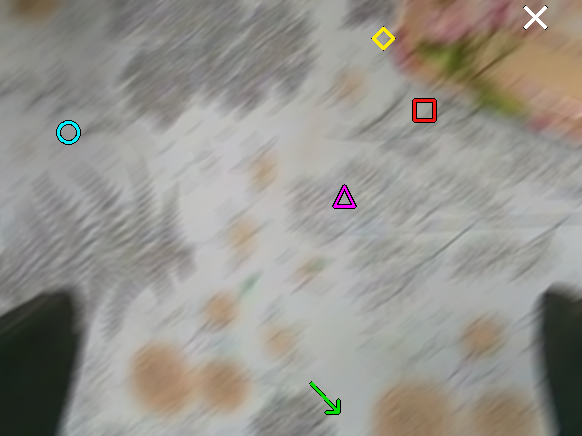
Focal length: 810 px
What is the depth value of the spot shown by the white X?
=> 33.9 cm.
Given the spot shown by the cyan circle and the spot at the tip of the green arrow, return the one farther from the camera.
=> The spot shown by the cyan circle, I'd say.
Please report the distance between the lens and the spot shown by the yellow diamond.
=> I'd estimate 37.6 cm.
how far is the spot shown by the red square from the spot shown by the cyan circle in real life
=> Around 21.4 cm, point to point.
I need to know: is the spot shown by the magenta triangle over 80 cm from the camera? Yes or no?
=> No
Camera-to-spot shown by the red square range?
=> I'd estimate 36.8 cm.
